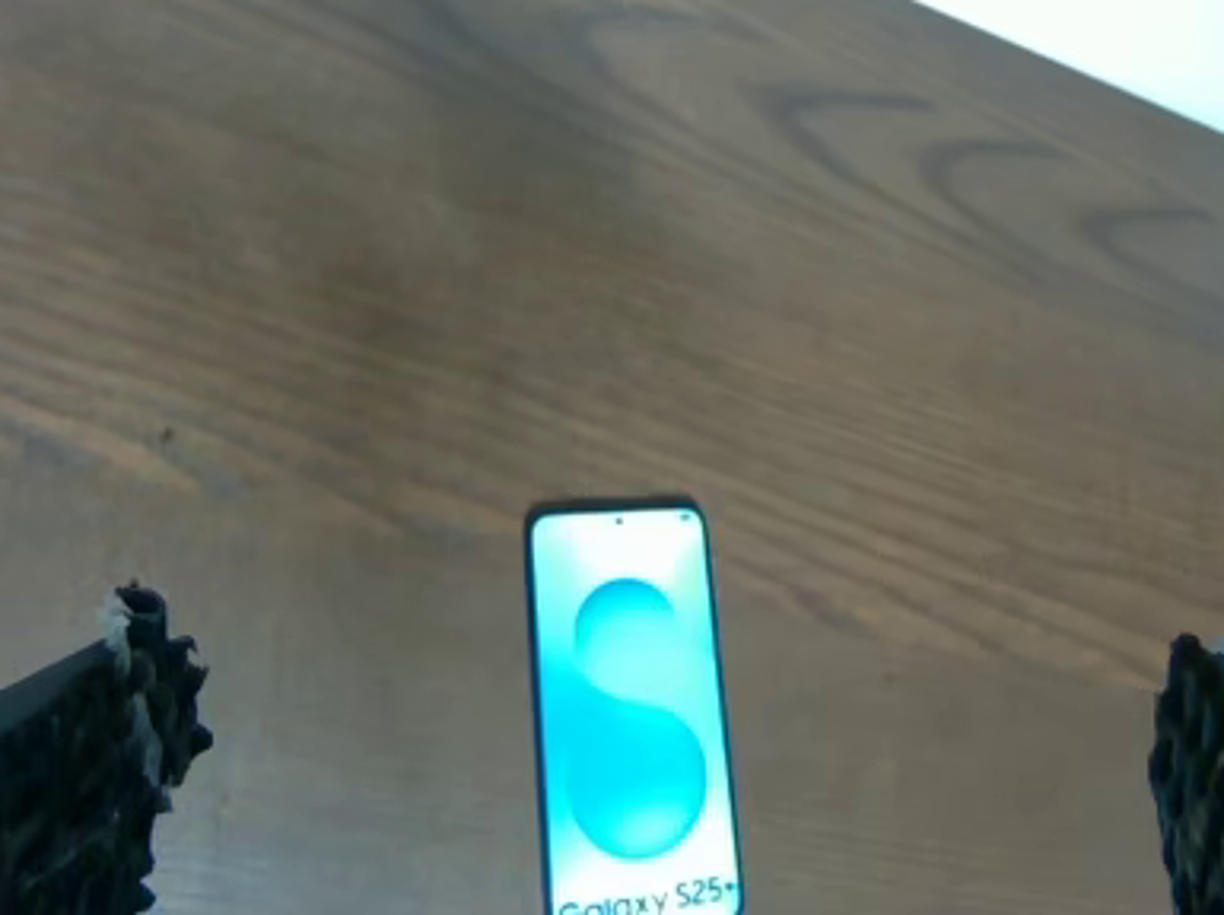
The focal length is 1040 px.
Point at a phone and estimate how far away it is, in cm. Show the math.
Pixel: (621, 592)
Edge pixels: (534, 713), (721, 703)
Apparent size = √((721 - 534)² + (713 - 703)²) = 187 px
True size ≈ 7.4 cm
Distance from the camera = focal length × true size / apparent size = 1040 × 7.4 / 187 = 41.2 cm
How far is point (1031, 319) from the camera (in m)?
0.542
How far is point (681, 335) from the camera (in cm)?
46.2
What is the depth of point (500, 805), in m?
0.374
